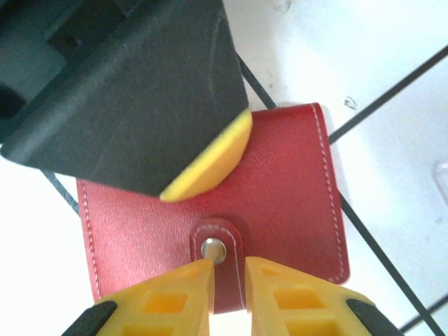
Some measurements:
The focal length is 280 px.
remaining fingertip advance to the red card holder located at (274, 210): 2.5 cm
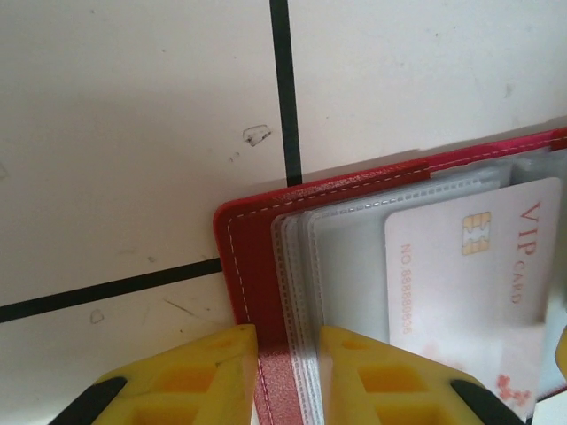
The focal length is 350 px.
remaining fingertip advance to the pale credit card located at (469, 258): 1.2 cm
